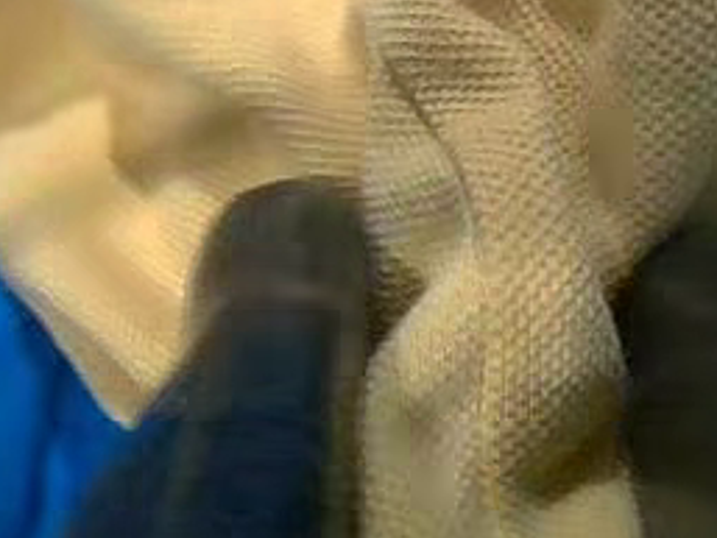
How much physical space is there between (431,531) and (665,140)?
0.033 metres

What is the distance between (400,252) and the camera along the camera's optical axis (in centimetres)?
8.2

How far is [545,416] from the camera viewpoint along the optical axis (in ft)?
0.241

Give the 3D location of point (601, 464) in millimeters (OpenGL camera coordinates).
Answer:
(17, -13, -76)

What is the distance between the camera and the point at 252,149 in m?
0.102

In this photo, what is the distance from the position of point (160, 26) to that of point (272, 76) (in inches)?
0.60

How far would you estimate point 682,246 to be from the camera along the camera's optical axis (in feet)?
0.271

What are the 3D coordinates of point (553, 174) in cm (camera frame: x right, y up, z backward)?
(1.4, 0.7, -7.8)

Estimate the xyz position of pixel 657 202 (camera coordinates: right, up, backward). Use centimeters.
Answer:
(2.2, 0.5, -8.2)

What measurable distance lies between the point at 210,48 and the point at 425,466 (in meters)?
0.048

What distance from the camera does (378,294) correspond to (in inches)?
3.20

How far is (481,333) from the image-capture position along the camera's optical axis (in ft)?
0.242

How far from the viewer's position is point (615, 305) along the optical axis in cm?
8.2

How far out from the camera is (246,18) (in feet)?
0.331

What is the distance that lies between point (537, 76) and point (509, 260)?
0.048ft

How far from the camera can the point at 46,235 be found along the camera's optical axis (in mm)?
121

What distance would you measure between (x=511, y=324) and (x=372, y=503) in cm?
1.5
